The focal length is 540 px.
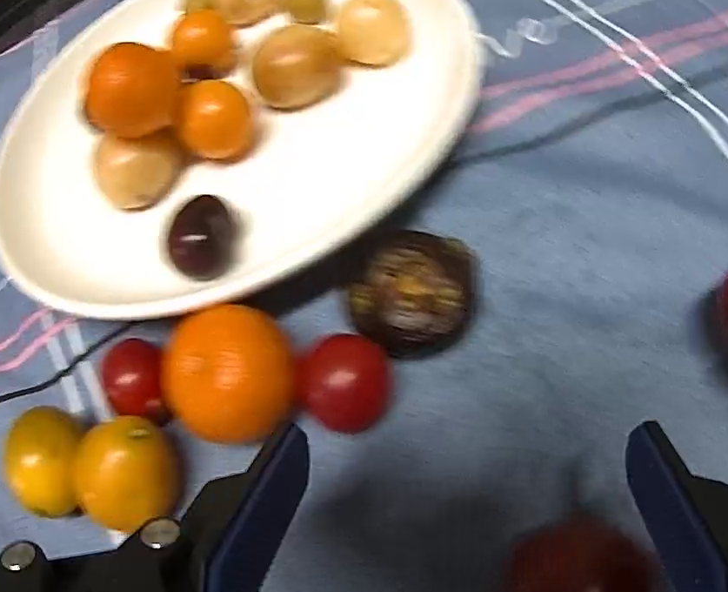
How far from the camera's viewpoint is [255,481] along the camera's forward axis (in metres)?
0.10

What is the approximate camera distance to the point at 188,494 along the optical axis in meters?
0.18

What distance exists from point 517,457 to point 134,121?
19.0 cm

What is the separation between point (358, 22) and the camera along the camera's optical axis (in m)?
0.23

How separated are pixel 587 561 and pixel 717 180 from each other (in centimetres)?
17.1

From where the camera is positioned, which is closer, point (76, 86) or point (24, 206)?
point (24, 206)

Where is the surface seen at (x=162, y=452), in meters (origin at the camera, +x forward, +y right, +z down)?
(0.162, -0.068, 0.050)

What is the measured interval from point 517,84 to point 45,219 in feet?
0.78

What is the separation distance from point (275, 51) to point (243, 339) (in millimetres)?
136

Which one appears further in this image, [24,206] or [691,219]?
[24,206]

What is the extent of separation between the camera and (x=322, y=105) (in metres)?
0.24

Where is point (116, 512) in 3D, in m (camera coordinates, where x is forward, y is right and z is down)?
(0.151, -0.083, 0.069)

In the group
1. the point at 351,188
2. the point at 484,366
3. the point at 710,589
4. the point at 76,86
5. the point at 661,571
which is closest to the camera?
the point at 710,589

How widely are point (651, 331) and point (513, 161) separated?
0.294 ft

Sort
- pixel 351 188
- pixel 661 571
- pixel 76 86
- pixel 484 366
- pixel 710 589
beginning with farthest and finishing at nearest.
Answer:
pixel 76 86
pixel 351 188
pixel 484 366
pixel 661 571
pixel 710 589

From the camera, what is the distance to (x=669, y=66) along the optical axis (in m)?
0.22

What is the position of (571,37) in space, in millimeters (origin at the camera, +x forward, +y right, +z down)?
(240, 103, -136)

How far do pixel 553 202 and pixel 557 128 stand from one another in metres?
0.04

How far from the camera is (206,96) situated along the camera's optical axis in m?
0.21

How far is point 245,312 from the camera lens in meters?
0.17

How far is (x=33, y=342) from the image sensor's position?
214 mm

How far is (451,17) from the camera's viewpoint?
0.23 metres

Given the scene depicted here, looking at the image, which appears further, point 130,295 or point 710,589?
point 130,295
